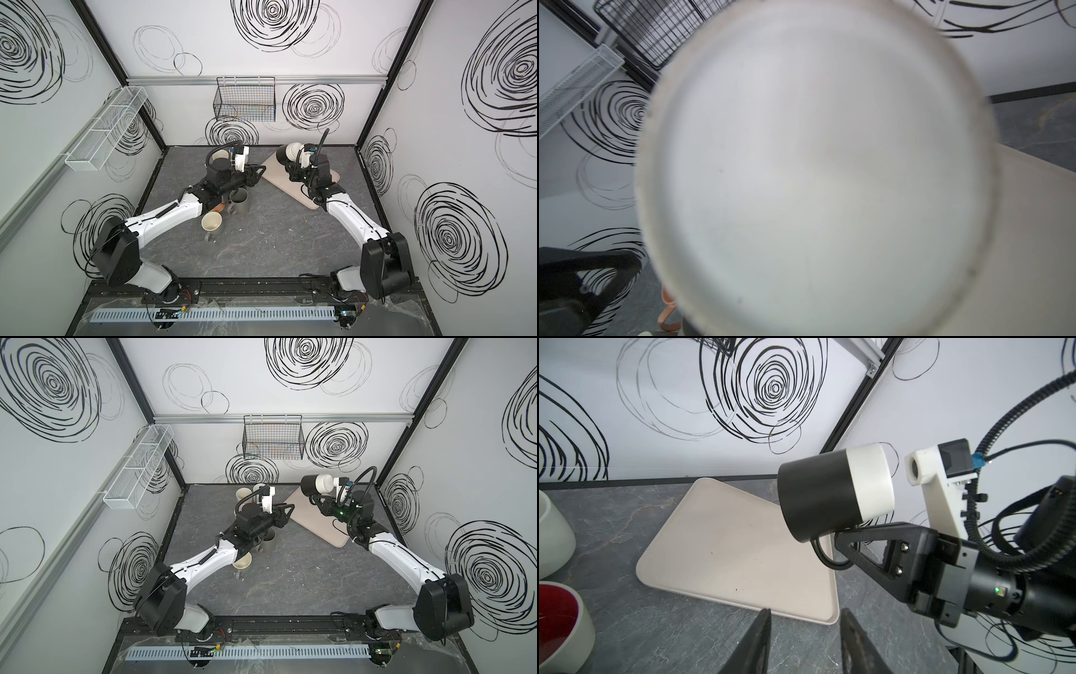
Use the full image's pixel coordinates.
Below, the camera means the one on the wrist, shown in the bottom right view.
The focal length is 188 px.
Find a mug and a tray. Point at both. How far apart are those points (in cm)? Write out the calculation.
Mug: pixel (835, 489), depth ≈ 17.2 cm
Tray: pixel (728, 547), depth ≈ 39.1 cm
Gap across the image ≈ 21.0 cm
Depth gap = 39.1 - 17.2 = 21.9 cm
Distance = √(gap across the image² + depth gap²) = √(21.0² + 21.9²) = 30.3 cm
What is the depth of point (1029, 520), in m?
0.156
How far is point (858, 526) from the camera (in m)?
0.198
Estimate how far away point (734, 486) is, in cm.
51.6
